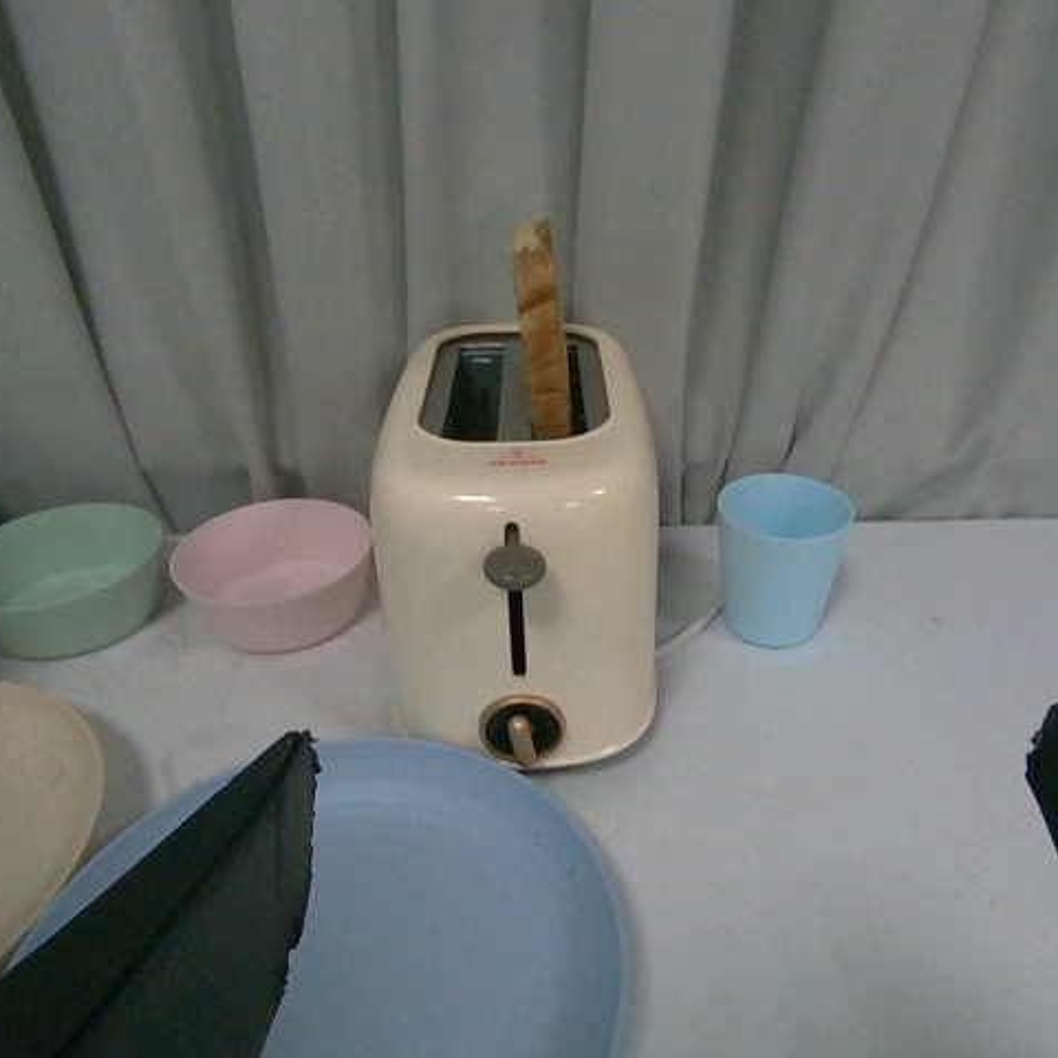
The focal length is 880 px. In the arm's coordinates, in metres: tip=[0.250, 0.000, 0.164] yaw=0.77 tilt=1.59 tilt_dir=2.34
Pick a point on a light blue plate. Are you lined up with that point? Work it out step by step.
Light blue plate: pixel (466, 924)
Where the gripper would land if it went straight down: below the image
Offset right in the image ≈ -0.053 m
Offset up in the image ≈ 0.162 m
Image right, in the arm's axes = (cos(yaw), sin(yaw)) = (cos(0.77), sin(0.77)) = (0.718, 0.696)
Image up, in the arm's axes = (-sin(yaw), cos(yaw)) = (-0.696, 0.718)
Move = offset right × image right + offset up × image up = -0.053 × (0.718, 0.696) + 0.162 × (-0.696, 0.718) = (-0.151, 0.079) m
New position = tip + move = (0.250, 0.000) + (-0.151, 0.079) = (0.099, 0.079) m
Distance to move = √((-0.151)² + 0.079²) = 0.170 m
Lined up (within 0.02 m)? 0.170 ≥ 0.02, so no
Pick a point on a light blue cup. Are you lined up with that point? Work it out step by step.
Light blue cup: pixel (783, 605)
Where the gripper would land if it went straight down: below the image
Offset right in the image ≈ 0.111 m
Offset up in the image ≈ 0.343 m
Image right, in the arm's axes = (cos(yaw), sin(yaw)) = (cos(0.77), sin(0.77)) = (0.718, 0.696)
Image up, in the arm's axes = (-sin(yaw), cos(yaw)) = (-0.696, 0.718)
Move = offset right × image right + offset up × image up = 0.111 × (0.718, 0.696) + 0.343 × (-0.696, 0.718) = (-0.159, 0.324) m
New position = tip + move = (0.250, 0.000) + (-0.159, 0.324) = (0.091, 0.324) m
Distance to move = √((-0.159)² + 0.324²) = 0.361 m
Lined up (within 0.02 m)? 0.361 ≥ 0.02, so no
